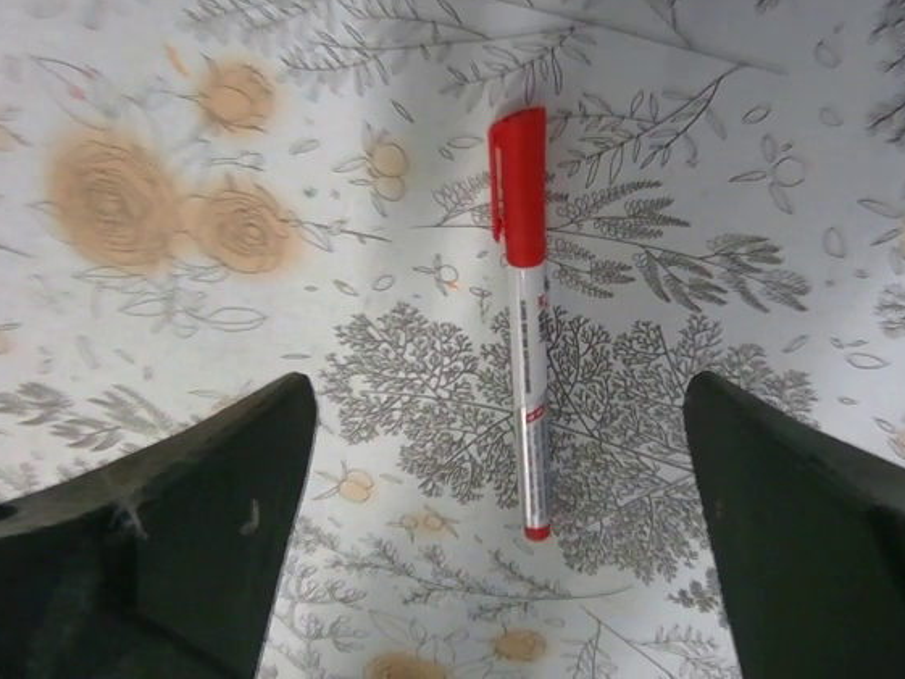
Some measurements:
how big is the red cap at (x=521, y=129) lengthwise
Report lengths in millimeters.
42 millimeters.
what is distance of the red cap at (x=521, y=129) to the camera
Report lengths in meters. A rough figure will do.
0.18 meters.
